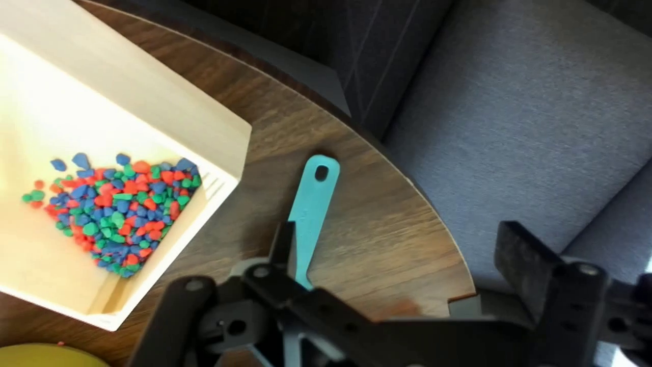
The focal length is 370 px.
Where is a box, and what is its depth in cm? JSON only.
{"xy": [87, 88], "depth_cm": 14.5}
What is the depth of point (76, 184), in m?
0.227
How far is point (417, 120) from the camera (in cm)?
105.9
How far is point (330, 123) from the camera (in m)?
0.223
